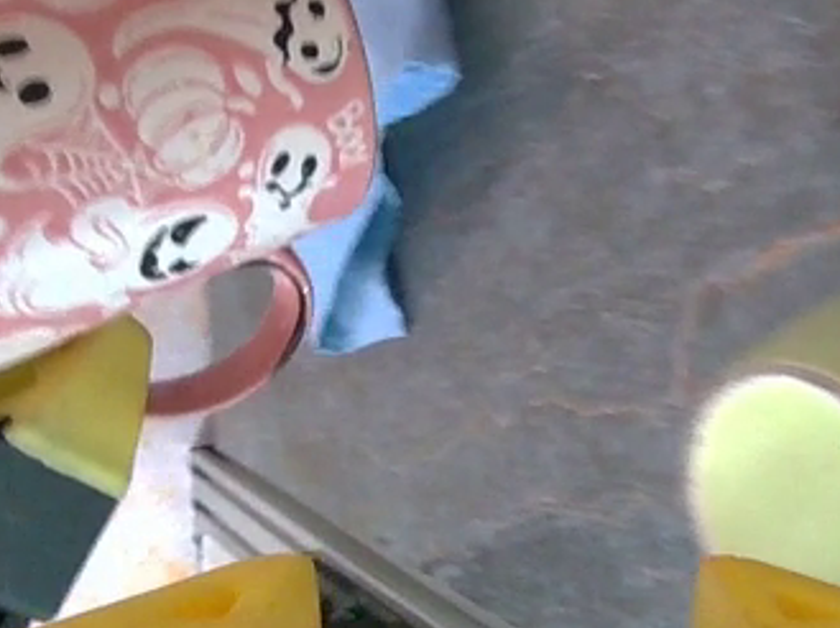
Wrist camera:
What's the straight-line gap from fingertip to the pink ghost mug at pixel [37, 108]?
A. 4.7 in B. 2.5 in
A

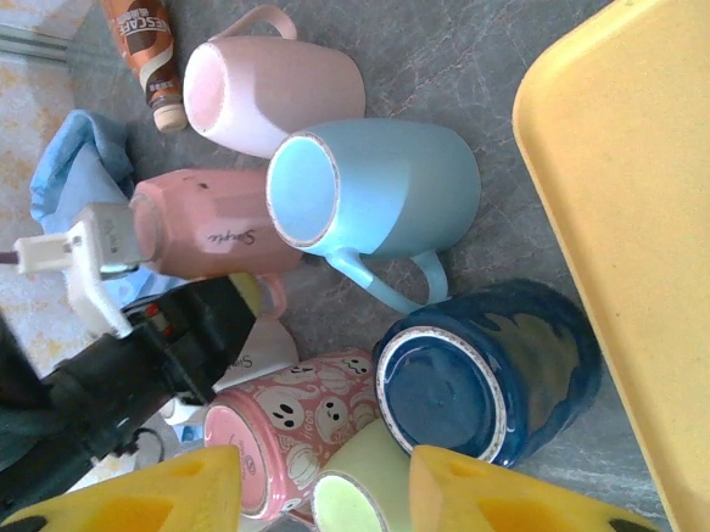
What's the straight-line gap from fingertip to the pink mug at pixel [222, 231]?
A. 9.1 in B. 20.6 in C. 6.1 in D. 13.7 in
A

